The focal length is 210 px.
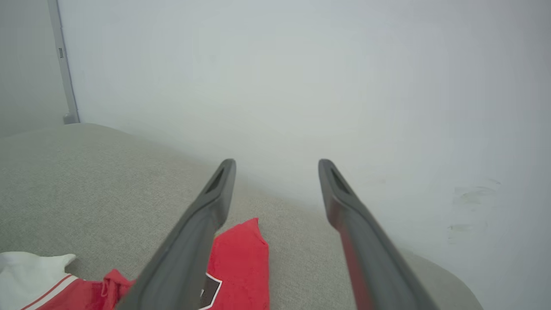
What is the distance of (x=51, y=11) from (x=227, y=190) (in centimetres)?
115.2

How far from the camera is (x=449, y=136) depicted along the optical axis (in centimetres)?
45.6

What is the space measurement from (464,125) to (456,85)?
0.09 meters

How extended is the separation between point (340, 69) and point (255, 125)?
0.27 meters

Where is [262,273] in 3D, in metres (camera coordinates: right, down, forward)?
(-0.015, 0.162, 0.280)

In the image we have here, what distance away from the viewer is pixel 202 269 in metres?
0.07

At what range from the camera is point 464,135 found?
0.45 metres

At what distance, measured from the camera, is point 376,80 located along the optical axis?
473 mm

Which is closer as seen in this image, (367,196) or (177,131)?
(367,196)

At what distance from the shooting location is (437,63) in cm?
42.2

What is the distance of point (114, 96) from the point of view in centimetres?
79.9

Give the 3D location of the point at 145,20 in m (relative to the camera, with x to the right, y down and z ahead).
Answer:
(-0.399, -0.409, 0.633)

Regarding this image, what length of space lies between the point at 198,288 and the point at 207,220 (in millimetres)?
22

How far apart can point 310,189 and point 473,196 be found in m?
0.39

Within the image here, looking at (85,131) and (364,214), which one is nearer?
(364,214)

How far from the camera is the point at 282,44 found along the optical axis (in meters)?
0.52

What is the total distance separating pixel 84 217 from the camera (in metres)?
0.33

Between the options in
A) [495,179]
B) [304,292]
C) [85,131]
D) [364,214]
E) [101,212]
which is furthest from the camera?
[85,131]

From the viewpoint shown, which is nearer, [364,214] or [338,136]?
[364,214]

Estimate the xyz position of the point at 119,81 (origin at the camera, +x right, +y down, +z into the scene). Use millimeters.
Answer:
(-570, -264, 761)

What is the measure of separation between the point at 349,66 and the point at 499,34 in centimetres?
27.8

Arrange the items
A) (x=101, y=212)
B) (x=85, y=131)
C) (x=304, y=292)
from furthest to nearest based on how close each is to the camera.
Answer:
(x=85, y=131), (x=101, y=212), (x=304, y=292)

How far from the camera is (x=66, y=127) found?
23.02 inches
